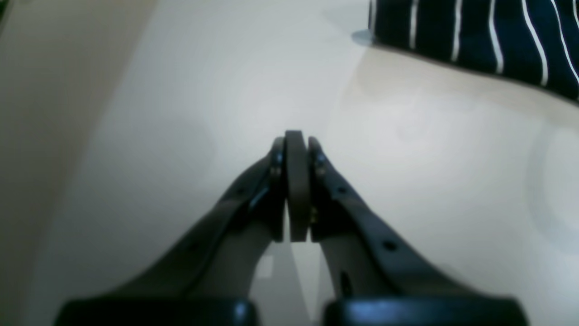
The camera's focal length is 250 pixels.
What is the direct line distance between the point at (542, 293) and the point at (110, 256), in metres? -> 0.304 m
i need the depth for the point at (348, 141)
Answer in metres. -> 0.174 m
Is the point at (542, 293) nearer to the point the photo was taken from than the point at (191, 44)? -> yes
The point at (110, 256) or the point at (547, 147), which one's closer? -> the point at (547, 147)
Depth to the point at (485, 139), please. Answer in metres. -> 0.157 m
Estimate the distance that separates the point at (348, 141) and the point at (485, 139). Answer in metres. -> 0.087 m
